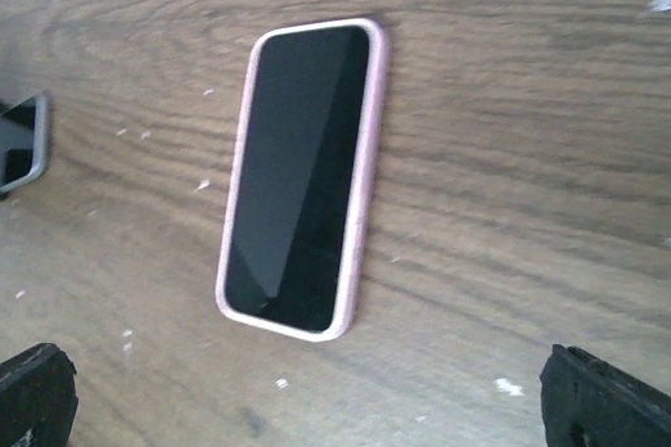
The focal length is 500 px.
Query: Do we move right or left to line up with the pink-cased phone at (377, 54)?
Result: Right.
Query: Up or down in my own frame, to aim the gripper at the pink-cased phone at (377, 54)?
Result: Up.
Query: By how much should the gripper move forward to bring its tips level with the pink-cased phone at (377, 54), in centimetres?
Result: About 16.2 cm.
